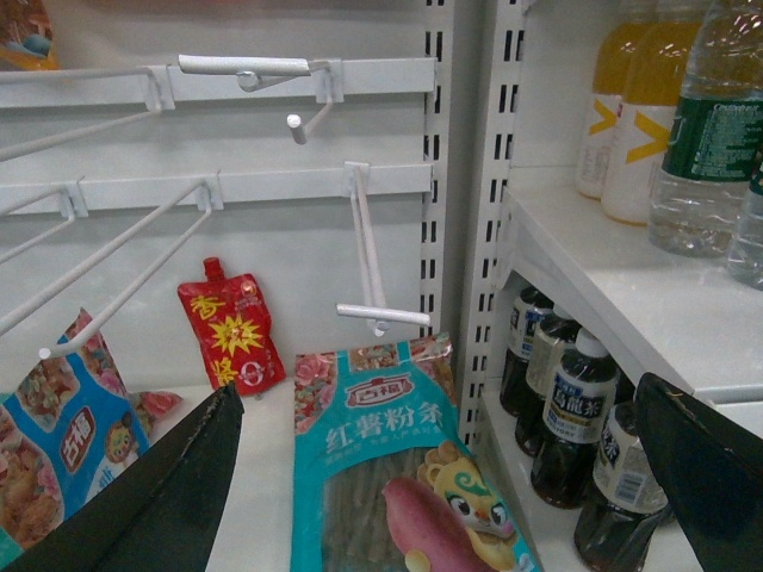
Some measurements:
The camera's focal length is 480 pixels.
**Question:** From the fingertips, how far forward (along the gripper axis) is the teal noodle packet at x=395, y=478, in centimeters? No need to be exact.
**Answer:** 22

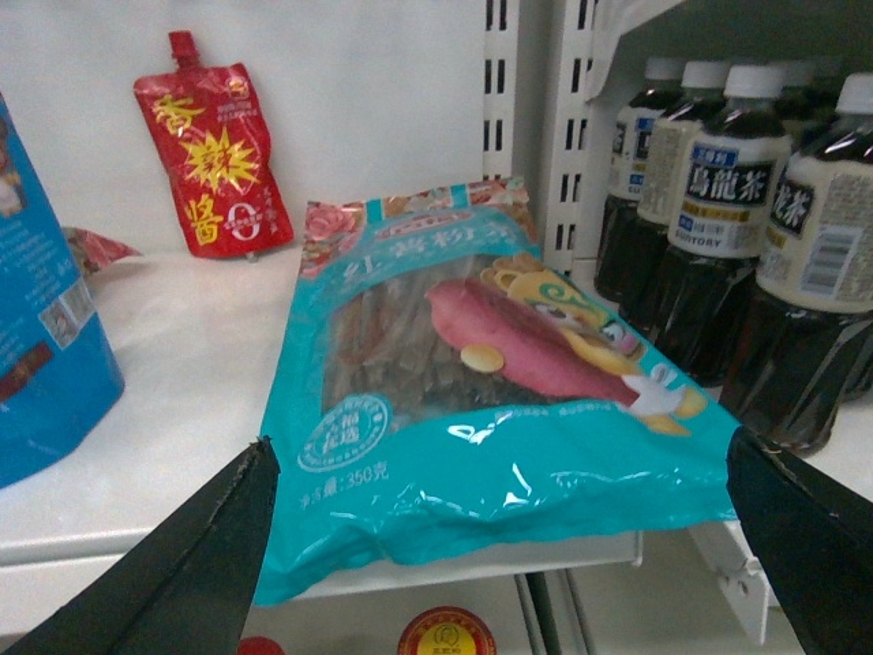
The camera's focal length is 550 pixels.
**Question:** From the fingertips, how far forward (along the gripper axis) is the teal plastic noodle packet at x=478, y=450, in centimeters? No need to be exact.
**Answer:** 9

